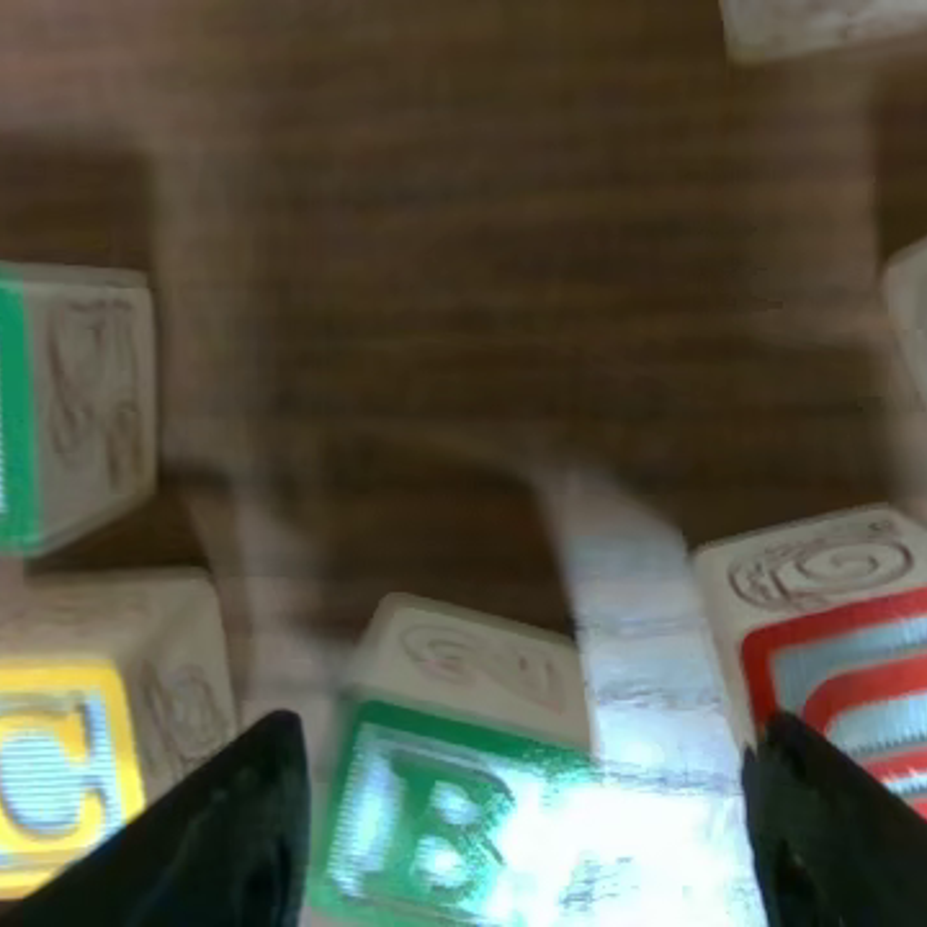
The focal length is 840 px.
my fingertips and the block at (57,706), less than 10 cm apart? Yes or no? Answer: yes
